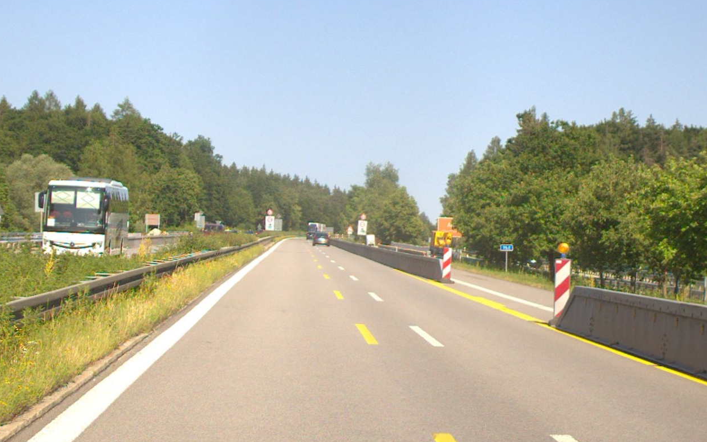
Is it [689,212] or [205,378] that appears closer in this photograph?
[205,378]

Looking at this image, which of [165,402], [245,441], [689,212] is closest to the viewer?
[245,441]

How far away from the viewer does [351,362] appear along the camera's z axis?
23181 millimetres

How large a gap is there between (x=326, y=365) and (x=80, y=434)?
819 cm

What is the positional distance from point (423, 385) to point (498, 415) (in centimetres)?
310

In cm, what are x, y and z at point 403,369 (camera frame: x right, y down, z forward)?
(57, 170, 2220)

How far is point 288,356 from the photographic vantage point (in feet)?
79.5

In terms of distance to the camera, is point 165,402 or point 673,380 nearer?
point 165,402

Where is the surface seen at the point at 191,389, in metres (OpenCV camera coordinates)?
(-1.57, 1.62, 18.76)

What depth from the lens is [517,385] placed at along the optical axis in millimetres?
20028

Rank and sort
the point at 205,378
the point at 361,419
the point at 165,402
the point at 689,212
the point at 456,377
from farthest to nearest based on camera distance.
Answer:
the point at 689,212, the point at 456,377, the point at 205,378, the point at 165,402, the point at 361,419

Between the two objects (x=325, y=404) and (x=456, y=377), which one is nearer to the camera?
(x=325, y=404)

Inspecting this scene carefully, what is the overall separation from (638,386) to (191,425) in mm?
6587

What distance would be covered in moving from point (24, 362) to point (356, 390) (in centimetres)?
450

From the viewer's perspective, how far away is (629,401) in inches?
733

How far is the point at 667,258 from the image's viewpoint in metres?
62.7

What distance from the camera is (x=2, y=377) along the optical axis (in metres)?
14.4

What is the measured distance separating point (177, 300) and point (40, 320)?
14572 millimetres

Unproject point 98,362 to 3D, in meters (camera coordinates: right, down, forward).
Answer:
(-2.54, 1.39, 19.20)

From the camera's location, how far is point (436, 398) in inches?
724

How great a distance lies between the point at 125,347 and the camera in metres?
21.7

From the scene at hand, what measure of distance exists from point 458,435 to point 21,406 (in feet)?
11.1

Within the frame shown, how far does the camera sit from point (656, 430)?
15.6 m
